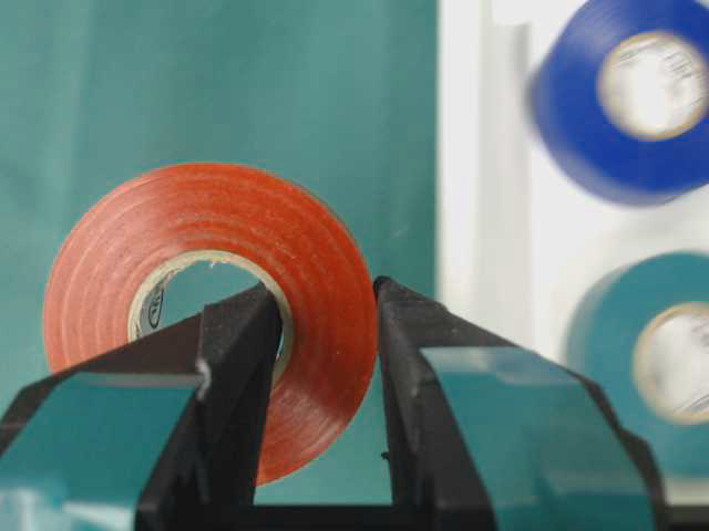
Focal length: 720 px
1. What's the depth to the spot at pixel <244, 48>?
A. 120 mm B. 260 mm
B. 260 mm
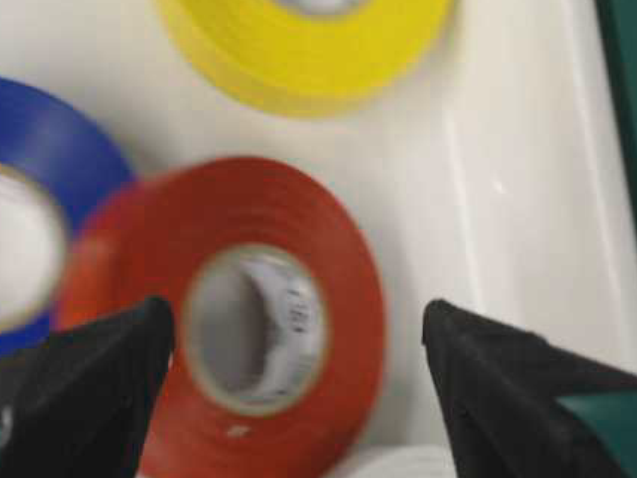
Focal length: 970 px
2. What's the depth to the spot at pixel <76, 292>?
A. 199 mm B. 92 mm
A. 199 mm
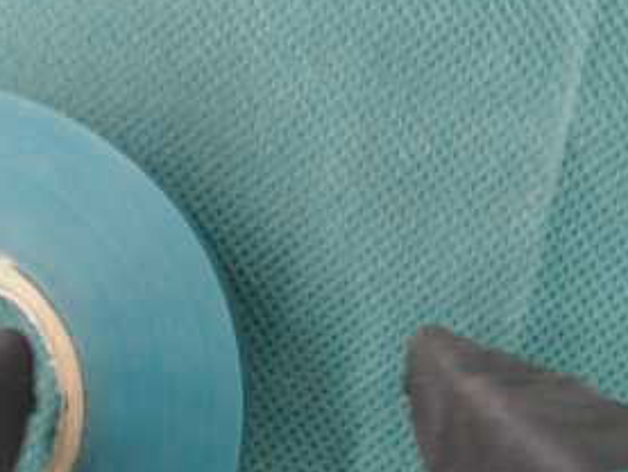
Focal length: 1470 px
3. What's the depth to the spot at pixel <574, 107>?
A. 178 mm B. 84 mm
A. 178 mm
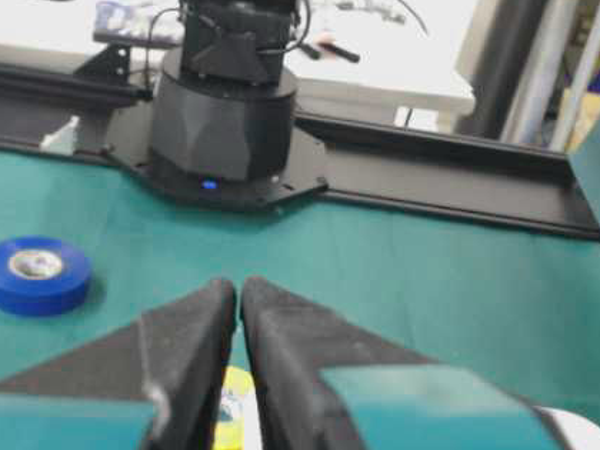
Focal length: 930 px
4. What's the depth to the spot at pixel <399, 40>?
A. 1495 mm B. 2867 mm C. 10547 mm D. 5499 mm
A. 1495 mm
